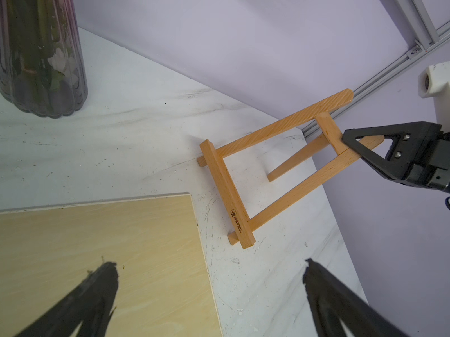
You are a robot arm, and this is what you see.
[request] Estimate the straight-line distance from the gripper tips to the pale plywood board at (22,256). (Unit: mm) Reply in plain English.
[reply] About 240 mm straight-line.
